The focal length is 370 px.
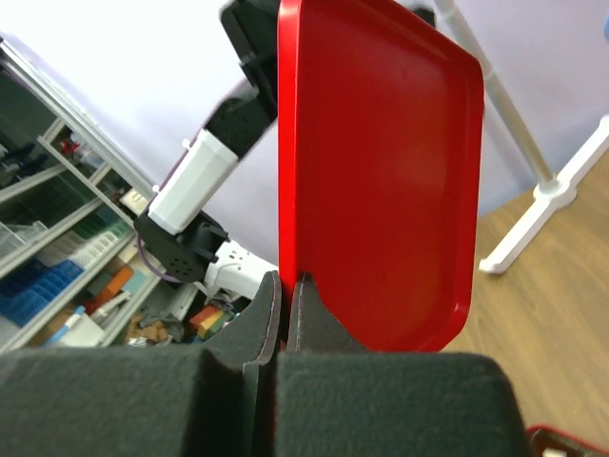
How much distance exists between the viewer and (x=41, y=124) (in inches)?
97.83

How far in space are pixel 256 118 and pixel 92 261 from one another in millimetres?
2420

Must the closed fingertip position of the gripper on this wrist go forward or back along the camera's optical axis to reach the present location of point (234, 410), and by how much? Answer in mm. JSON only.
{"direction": "back", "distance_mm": 96}

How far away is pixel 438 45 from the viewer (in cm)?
20.3

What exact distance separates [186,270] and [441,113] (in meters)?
0.435

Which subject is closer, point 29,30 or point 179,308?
point 29,30

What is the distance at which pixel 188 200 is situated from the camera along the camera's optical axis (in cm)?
48.5

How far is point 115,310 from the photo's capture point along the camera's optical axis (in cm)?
232.7

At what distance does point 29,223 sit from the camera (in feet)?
7.213

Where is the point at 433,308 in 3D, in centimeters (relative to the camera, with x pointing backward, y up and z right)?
(-24.0, -5.0, 8.1)

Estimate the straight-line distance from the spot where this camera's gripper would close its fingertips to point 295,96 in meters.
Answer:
0.069

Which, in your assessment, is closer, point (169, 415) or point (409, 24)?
point (169, 415)

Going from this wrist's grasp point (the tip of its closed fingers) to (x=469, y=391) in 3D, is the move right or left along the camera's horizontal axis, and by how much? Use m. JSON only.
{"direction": "right", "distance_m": 0.020}

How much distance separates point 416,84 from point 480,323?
45.7cm

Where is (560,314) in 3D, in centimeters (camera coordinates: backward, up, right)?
(-47.3, -10.8, 32.5)

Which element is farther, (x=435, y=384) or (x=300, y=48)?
(x=300, y=48)

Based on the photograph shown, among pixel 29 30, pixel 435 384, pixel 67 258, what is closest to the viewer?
pixel 435 384

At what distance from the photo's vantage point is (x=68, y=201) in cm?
250.5

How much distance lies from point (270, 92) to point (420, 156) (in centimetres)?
22.4

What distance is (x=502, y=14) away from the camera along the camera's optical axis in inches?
24.21

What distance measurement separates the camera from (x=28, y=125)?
250.5 centimetres

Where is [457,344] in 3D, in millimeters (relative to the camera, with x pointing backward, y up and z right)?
(-554, -169, 224)

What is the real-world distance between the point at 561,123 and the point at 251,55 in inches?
24.32

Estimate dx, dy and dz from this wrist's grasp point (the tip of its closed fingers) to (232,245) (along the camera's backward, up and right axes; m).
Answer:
(-0.428, -0.003, -0.109)

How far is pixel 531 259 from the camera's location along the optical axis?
572 mm

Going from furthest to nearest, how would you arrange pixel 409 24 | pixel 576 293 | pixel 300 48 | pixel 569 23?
1. pixel 569 23
2. pixel 576 293
3. pixel 409 24
4. pixel 300 48

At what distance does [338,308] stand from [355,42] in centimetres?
11.7
